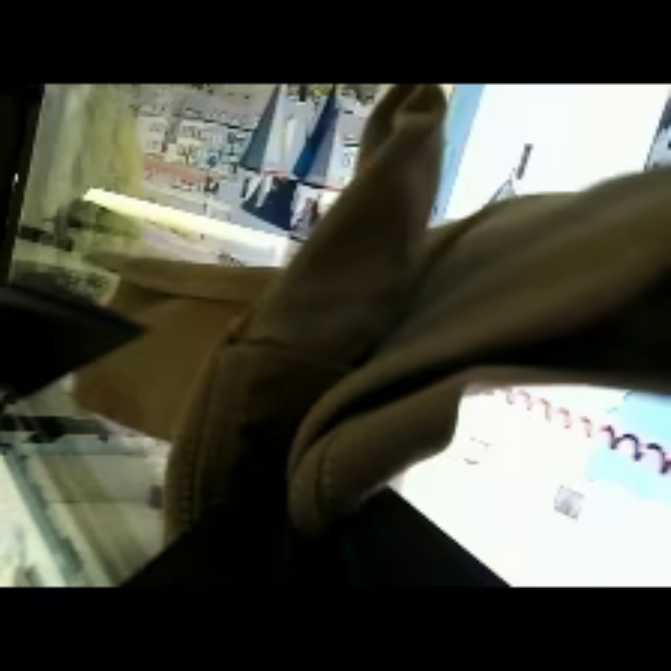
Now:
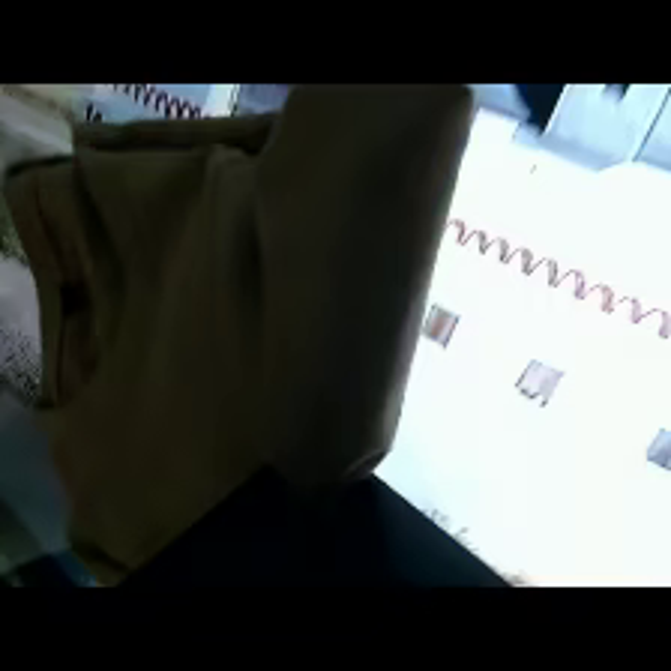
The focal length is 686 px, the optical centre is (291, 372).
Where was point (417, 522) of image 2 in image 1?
on the gripper
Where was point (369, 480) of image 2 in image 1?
on the gripper
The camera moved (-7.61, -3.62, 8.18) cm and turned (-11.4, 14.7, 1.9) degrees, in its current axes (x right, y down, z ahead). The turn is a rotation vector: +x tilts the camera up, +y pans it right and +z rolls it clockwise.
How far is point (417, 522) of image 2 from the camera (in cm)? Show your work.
Same point in image 1: it moves with the camera, so can't triangulate
Depth ~ 12.5 cm
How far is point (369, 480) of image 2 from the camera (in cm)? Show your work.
Same point in image 1: it moves with the camera, so can't triangulate
Depth ~ 14.0 cm
